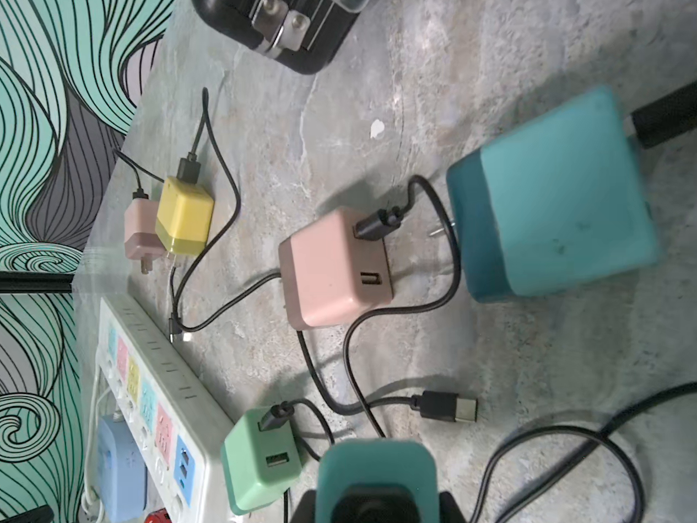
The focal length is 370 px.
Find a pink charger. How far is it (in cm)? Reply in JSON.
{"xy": [335, 270], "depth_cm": 15.0}
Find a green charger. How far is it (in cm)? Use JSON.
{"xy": [263, 461], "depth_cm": 19.0}
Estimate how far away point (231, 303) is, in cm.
25.7
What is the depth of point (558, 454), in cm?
11.6
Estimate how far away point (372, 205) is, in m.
0.169
